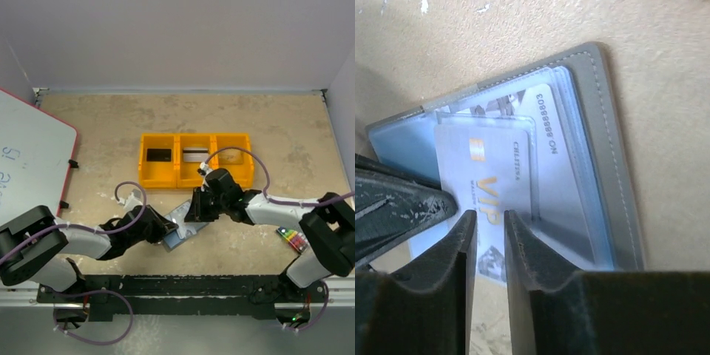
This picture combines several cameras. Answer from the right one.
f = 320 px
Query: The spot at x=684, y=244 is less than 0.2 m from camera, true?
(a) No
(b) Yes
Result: b
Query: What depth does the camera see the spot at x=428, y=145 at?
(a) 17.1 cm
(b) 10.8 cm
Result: a
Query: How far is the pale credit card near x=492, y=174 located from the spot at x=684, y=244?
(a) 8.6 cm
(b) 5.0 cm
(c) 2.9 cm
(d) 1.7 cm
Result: a
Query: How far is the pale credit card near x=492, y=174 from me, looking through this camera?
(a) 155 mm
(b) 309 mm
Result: a
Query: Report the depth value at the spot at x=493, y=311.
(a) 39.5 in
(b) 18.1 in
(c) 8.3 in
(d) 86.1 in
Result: c
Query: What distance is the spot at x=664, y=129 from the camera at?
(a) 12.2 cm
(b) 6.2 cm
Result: a
